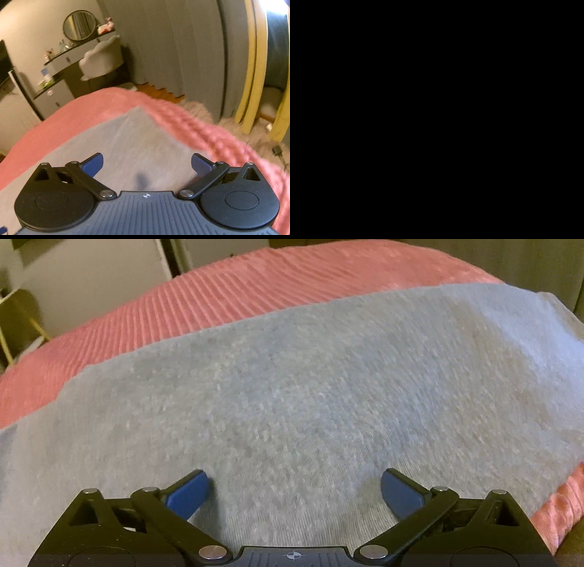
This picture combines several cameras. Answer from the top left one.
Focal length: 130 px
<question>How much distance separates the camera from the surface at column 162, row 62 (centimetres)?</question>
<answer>around 105.6 centimetres</answer>
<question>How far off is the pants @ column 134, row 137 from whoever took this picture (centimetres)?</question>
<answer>around 23.9 centimetres</answer>
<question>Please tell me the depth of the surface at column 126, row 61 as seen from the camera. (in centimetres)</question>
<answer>around 141.4 centimetres</answer>
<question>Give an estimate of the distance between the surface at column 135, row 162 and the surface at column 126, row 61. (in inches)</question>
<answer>around 57.3 inches</answer>
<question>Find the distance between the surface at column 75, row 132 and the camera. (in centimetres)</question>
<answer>around 29.8 centimetres</answer>
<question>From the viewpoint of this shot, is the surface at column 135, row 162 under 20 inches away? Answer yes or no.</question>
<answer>yes</answer>
